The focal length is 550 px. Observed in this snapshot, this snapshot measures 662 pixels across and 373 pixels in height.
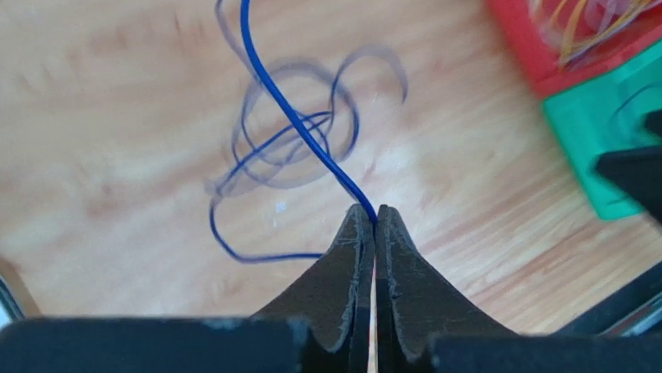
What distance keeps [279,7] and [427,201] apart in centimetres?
19.8

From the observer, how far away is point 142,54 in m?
0.41

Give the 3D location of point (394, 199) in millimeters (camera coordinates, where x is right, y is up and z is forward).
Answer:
(53, -11, 447)

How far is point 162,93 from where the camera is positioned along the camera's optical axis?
16.15 inches

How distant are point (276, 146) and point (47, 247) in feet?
0.57

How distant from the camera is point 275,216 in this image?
1.407 feet

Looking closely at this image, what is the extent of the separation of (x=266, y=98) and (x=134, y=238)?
14.1 centimetres

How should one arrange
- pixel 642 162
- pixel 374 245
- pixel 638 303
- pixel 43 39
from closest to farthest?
pixel 374 245 < pixel 642 162 < pixel 43 39 < pixel 638 303

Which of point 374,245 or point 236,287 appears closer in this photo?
point 374,245

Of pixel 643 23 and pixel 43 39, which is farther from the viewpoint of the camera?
pixel 643 23

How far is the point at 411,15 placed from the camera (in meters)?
0.44

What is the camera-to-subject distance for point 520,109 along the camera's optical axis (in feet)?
1.53

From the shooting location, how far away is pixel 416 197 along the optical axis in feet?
1.48

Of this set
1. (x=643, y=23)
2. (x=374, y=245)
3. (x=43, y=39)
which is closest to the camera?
(x=374, y=245)

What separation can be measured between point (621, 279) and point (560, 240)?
0.250 ft

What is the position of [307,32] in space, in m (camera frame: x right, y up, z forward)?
(-0.018, 0.123, 0.429)

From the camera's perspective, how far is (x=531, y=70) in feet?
1.42

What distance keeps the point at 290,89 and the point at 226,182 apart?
8.7 centimetres

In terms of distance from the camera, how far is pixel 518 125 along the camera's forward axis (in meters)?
0.47

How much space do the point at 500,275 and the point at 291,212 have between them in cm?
19.0

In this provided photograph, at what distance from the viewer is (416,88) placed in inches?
17.60

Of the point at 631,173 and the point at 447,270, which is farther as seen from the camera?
the point at 447,270

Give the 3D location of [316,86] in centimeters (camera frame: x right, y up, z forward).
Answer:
(-1.1, 7.9, 43.1)
